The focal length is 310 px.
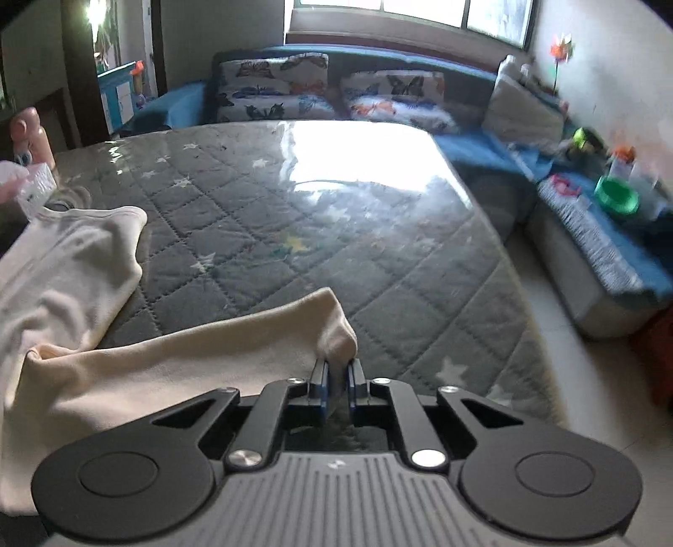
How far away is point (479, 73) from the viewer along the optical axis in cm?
144.4

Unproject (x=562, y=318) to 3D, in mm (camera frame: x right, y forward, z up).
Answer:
(968, 1083, -120)

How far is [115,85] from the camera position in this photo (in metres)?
1.978

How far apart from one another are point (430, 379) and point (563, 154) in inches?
78.87

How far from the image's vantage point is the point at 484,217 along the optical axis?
1.003 feet

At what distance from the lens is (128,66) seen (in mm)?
2093

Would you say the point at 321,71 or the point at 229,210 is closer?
the point at 229,210

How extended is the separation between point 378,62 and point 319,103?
0.464 metres

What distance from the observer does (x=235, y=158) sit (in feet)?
1.188

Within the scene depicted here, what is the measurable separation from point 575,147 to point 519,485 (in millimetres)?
2112

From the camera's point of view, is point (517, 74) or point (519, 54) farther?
point (519, 54)

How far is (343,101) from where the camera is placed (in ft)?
4.837

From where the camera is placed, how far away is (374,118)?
52.04 inches

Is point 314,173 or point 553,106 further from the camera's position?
point 553,106

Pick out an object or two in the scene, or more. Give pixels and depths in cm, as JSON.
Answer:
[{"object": "sleeve", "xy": [189, 358], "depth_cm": 14.5}, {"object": "blue sofa", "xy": [412, 61], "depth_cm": 140.4}]

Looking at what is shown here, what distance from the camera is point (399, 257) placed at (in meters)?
0.251

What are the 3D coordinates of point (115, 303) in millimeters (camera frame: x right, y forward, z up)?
(-167, 192, -9)

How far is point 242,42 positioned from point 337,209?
6.006ft
